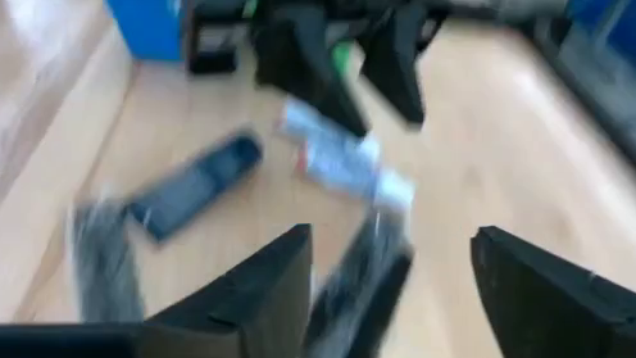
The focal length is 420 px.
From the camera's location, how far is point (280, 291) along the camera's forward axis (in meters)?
0.076

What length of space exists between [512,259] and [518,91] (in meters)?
0.467

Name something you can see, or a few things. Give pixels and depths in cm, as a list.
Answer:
- dark packet (195, 186): 29.6 cm
- white-and-blue tube (343, 161): 33.7 cm

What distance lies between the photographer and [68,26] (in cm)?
44.3

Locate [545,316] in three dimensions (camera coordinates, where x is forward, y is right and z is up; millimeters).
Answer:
(71, 40, -24)

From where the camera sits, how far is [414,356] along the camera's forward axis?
24.7 centimetres

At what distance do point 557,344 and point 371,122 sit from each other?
13.50 inches

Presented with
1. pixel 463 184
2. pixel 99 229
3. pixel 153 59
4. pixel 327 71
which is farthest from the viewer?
pixel 153 59

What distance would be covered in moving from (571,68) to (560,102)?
6.4cm

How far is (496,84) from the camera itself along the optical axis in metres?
0.490

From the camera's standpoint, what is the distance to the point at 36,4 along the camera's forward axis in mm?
462

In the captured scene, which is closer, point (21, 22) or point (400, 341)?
point (400, 341)

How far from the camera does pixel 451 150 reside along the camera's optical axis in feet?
1.270

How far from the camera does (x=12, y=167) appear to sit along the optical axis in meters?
0.306

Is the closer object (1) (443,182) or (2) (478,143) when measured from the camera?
(1) (443,182)

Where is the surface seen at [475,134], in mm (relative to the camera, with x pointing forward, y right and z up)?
(411, 160, 46)

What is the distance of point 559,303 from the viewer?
0.218 feet

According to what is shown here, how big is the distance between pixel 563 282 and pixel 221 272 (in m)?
0.229
